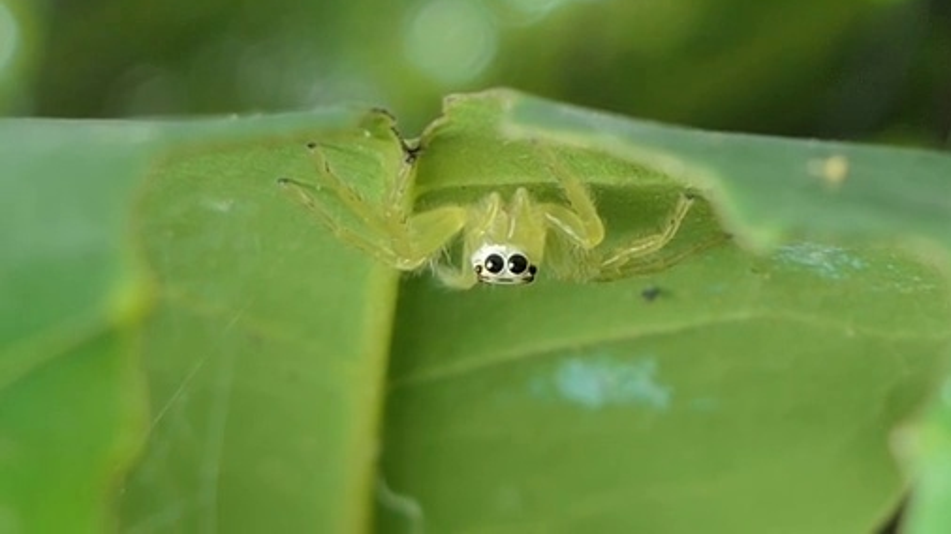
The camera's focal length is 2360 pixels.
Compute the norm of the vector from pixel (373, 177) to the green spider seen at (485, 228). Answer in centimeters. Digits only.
1.1
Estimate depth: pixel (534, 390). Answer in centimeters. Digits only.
7.7
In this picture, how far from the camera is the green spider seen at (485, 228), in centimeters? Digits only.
7.8
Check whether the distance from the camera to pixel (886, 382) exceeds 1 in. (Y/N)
Y
